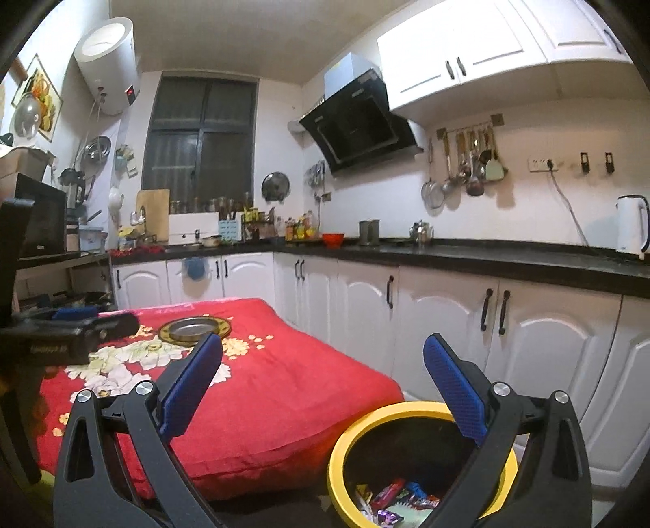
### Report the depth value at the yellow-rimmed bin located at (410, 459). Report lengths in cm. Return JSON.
{"estimate_cm": 35.2}

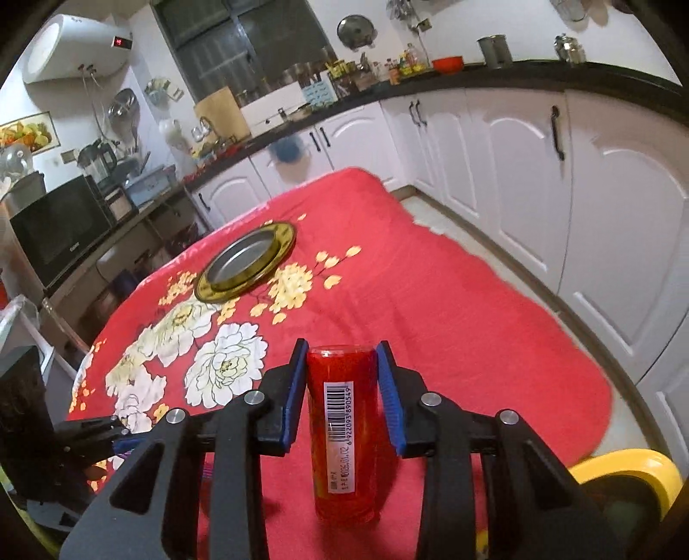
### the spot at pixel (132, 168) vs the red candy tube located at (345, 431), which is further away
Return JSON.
{"estimate": "spot at pixel (132, 168)"}

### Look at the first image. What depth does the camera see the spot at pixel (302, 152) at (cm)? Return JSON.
{"estimate_cm": 255.1}

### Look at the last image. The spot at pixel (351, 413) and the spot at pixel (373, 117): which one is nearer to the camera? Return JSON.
{"estimate": "spot at pixel (351, 413)"}

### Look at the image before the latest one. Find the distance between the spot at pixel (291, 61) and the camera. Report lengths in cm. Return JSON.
{"estimate_cm": 198.8}

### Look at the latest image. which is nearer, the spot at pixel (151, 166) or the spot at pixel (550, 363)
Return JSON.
{"estimate": "spot at pixel (550, 363)"}

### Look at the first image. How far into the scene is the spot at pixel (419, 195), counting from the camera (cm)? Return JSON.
{"estimate_cm": 139.7}

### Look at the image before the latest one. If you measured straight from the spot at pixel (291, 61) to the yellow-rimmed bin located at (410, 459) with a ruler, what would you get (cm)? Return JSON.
{"estimate_cm": 309.2}

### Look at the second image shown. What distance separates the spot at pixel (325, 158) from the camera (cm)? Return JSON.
{"estimate_cm": 141.8}

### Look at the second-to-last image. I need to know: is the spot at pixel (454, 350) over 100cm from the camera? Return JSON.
{"estimate": false}

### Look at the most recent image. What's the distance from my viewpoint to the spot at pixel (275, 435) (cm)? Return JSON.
{"estimate_cm": 6.6}

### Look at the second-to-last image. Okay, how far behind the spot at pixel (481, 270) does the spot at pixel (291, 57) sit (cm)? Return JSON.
{"estimate_cm": 131.6}

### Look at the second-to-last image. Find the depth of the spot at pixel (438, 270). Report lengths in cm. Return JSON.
{"estimate_cm": 74.5}

